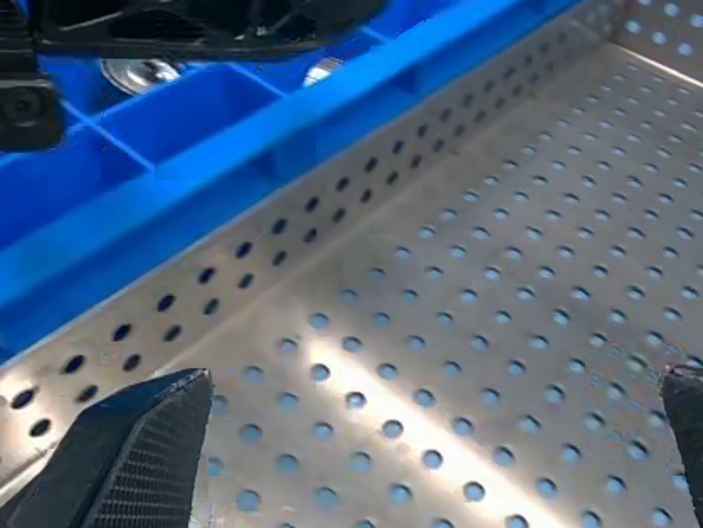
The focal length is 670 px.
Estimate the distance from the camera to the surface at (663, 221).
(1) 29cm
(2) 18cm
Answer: (1) 29cm
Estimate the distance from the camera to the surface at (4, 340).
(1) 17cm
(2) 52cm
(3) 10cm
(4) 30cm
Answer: (1) 17cm
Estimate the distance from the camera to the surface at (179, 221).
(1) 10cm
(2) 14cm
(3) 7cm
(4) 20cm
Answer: (4) 20cm
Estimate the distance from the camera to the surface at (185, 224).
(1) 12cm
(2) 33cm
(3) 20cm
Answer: (3) 20cm
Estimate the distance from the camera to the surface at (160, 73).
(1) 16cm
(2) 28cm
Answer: (2) 28cm
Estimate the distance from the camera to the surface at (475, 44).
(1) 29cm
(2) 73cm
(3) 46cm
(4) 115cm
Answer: (1) 29cm
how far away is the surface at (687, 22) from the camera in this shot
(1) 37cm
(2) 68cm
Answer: (1) 37cm
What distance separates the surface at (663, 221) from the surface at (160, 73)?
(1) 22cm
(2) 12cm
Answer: (1) 22cm
